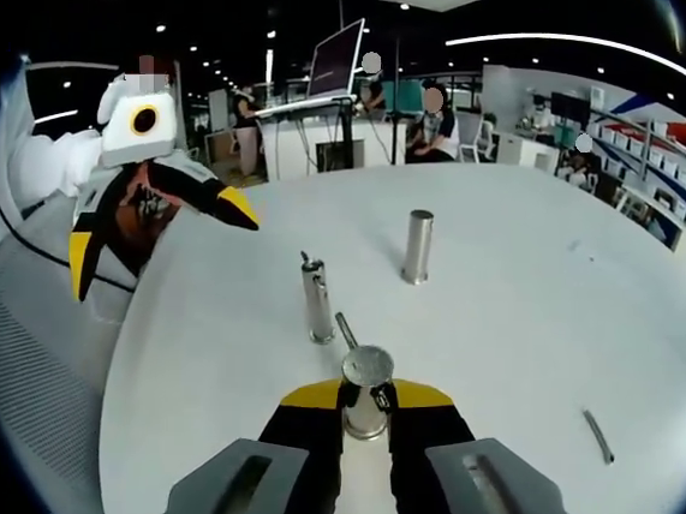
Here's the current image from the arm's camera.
the spot at pixel (540, 292) depth estimate: 200 mm
can see the held pin: yes
